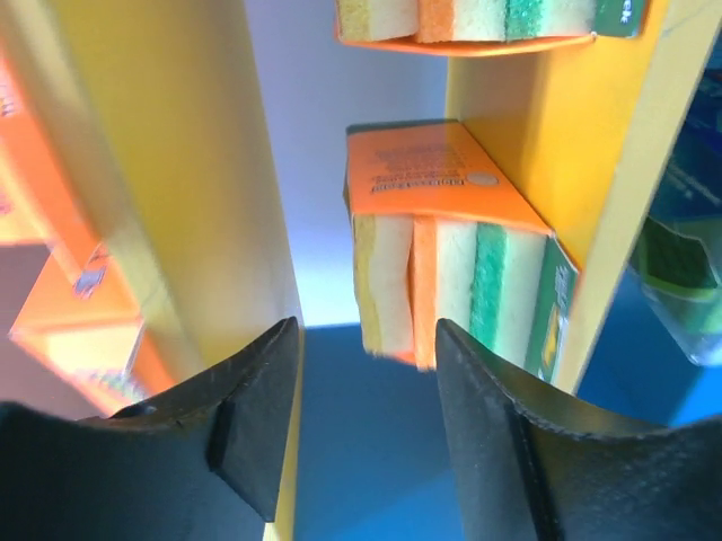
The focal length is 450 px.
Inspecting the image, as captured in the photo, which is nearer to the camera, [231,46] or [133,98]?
[133,98]

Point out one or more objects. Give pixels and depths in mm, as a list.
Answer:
- yellow tier [530, 102]: 156 mm

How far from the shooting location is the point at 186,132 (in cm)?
14.8

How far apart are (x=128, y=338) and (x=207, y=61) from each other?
113 millimetres

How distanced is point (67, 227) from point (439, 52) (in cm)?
10.5

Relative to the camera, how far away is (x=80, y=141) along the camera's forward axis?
0.10 m

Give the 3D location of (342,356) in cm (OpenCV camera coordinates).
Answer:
(-2.4, 6.8, 38.2)

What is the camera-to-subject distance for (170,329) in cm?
13.5

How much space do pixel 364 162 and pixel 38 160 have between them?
0.456 ft

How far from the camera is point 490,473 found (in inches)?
3.39

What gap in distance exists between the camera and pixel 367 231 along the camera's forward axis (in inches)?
6.68

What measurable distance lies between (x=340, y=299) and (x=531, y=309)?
258 millimetres

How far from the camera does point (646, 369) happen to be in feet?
1.00

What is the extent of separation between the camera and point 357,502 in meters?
0.29

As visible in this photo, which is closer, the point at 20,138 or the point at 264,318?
the point at 20,138

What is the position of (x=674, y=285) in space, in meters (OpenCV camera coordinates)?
(0.131, 0.004, 0.189)

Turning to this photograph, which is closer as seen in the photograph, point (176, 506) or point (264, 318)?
point (176, 506)

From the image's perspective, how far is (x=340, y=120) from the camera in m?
0.33
